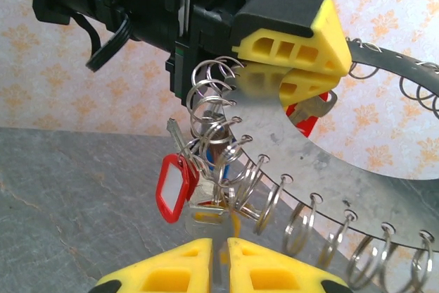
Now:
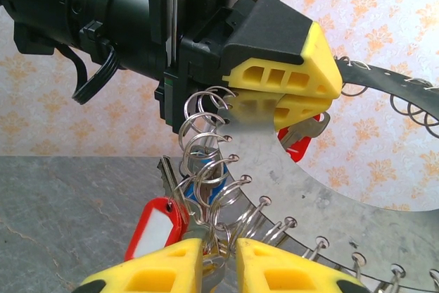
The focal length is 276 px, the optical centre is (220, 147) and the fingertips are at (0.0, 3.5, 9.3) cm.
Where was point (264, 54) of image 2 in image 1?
[274, 25]
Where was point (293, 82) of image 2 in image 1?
[301, 56]
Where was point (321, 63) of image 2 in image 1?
[331, 38]
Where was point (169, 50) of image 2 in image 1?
[181, 19]
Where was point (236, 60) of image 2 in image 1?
[246, 30]
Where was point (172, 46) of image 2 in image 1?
[184, 16]
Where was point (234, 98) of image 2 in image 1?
[242, 69]
